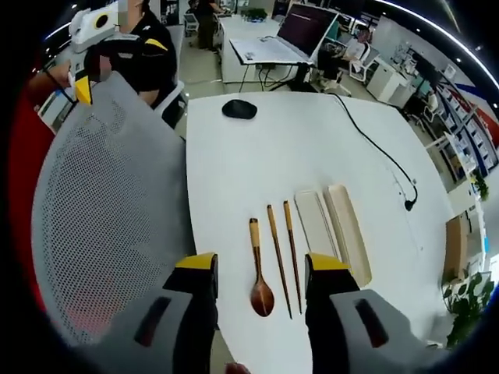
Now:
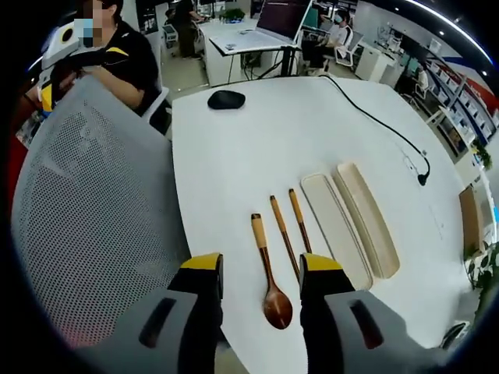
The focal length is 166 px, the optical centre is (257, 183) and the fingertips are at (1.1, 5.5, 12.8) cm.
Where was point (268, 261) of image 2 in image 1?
[259, 258]
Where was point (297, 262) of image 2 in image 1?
[283, 263]
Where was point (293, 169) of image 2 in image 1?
[289, 183]
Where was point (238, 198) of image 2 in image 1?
[240, 203]
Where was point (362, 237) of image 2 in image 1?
[341, 250]
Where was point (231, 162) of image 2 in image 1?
[237, 170]
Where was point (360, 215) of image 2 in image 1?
[342, 231]
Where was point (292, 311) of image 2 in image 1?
[274, 301]
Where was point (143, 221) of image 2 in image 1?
[153, 213]
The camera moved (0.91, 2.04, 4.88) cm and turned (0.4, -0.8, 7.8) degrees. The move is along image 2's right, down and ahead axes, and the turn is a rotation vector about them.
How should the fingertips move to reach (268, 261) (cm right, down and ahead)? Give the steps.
In image 1: (259, 258)
Lens distortion: small
Without the rotation = (259, 258) rotated by (-0.4, 0.8, -7.8) degrees = (272, 258)
Parallax in x = 272 - 268 = 4 px, too small to triangulate
Estimated depth ~ 22.1 cm
Right of the camera ~ 1.5 cm
Down from the camera ~ 11.4 cm
Offset = (right, down, depth) - fingertips = (1.5, 11.4, 22.1) - (1.1, 5.5, 12.8) = (0.4, 5.9, 9.3) cm
If I closed now, would that point be between the fingertips? no
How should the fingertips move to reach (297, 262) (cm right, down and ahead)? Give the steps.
In image 1: (283, 263)
Lens distortion: small
Without the rotation = (283, 263) rotated by (-0.4, 0.8, -7.8) degrees = (296, 260)
Parallax in y = 260 - 262 = -2 px, too small to triangulate
Estimated depth ~ 22.5 cm
Right of the camera ~ 6.0 cm
Down from the camera ~ 12.1 cm
Offset = (right, down, depth) - fingertips = (6.0, 12.1, 22.5) - (1.1, 5.5, 12.8) = (4.9, 6.6, 9.7) cm
If I closed now, would that point be between the fingertips? no
